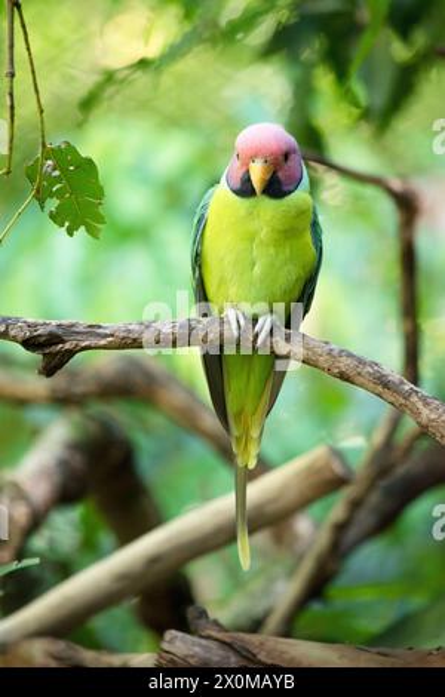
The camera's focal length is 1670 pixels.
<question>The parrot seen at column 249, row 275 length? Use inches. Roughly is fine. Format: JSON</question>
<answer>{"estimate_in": 12}</answer>
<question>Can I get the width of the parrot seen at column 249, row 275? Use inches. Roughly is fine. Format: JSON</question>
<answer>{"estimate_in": 3}</answer>
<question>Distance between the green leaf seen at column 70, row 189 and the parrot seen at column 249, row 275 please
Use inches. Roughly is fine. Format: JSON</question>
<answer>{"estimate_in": 7}</answer>
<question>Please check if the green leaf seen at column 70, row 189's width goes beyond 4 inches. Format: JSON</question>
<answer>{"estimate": false}</answer>
